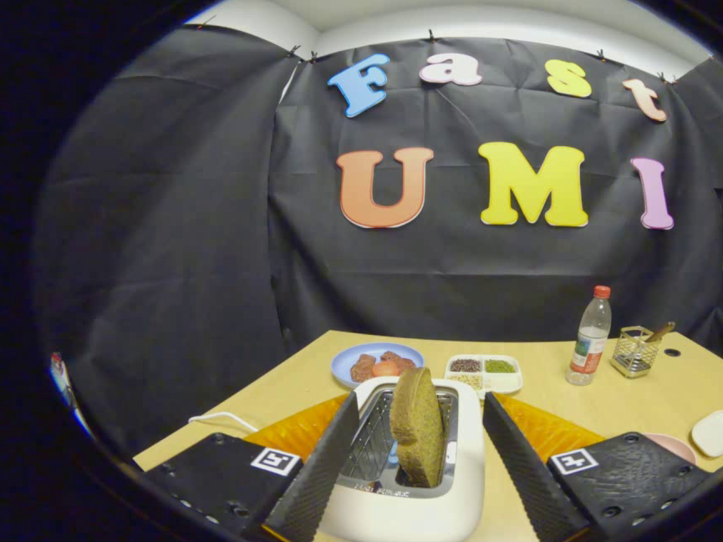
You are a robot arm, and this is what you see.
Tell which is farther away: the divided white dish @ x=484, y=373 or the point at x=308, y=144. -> The point at x=308, y=144 is deeper.
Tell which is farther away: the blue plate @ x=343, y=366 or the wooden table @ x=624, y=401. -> The blue plate is deeper.
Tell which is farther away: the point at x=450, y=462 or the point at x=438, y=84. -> The point at x=438, y=84 is deeper.
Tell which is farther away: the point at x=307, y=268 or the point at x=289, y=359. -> The point at x=307, y=268 is deeper.
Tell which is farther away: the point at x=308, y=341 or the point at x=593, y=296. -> The point at x=308, y=341 is deeper.
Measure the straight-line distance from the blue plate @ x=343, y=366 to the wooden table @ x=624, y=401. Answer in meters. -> Somewhere around 0.596 m.
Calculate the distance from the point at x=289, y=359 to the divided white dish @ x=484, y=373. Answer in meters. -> They're about 0.470 m apart.
